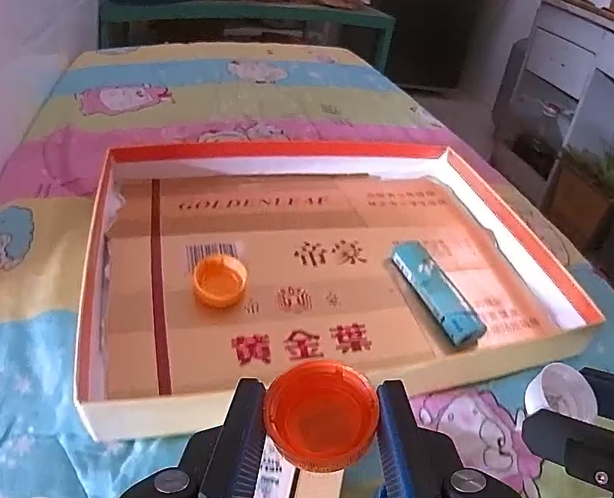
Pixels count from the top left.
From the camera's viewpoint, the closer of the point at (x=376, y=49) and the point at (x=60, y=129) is the point at (x=60, y=129).
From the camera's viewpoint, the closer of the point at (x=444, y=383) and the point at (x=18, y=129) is the point at (x=444, y=383).
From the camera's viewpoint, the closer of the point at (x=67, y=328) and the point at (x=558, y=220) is the point at (x=67, y=328).
